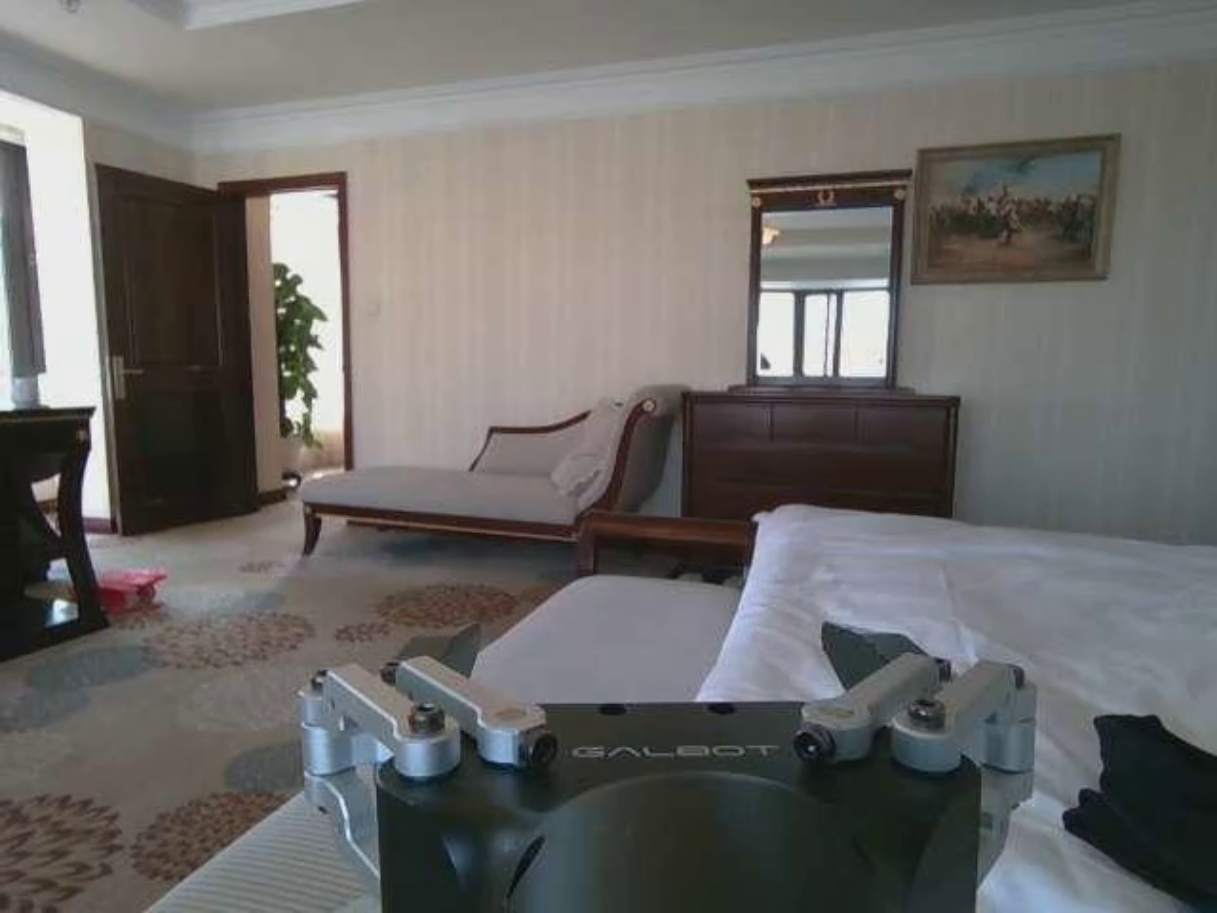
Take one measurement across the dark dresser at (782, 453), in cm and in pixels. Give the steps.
Real size ≈ 112.1 cm
Opposite edges: (685, 453), (953, 453)
Size in the image = 953 − 685 = 268 px
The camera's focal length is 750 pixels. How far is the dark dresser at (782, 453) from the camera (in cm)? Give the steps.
Distance from the camera = focal length × real size ÷ size in the image = 750 × 112.1 ÷ 268 = 313.7 cm
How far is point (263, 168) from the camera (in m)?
4.49
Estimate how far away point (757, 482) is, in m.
3.31
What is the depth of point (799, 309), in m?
3.62
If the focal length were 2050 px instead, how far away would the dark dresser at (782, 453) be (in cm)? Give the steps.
Distance from the camera = focal length × real size ÷ size in the image = 2050 × 112.1 ÷ 268 = 857.5 cm
